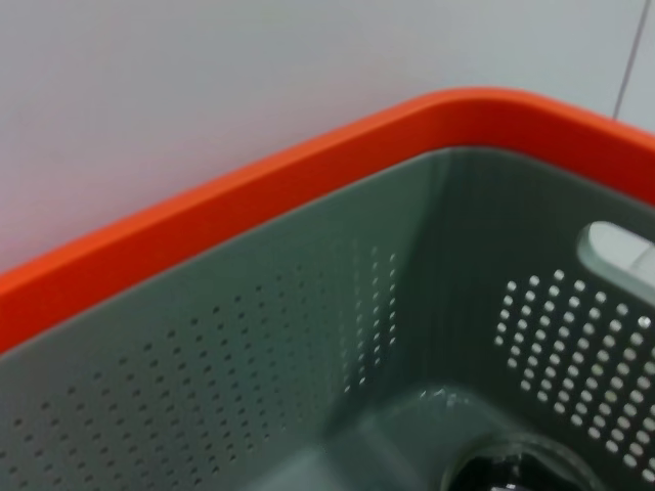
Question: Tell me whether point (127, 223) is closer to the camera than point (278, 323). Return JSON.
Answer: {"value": true}

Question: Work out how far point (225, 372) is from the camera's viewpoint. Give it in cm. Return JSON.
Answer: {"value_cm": 27.4}

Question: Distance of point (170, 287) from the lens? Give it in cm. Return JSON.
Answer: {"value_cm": 22.7}

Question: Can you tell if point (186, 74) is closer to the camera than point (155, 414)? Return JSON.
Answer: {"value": true}

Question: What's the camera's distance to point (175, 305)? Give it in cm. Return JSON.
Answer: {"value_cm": 23.3}

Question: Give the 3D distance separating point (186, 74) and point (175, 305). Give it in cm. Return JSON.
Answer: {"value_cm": 8.4}

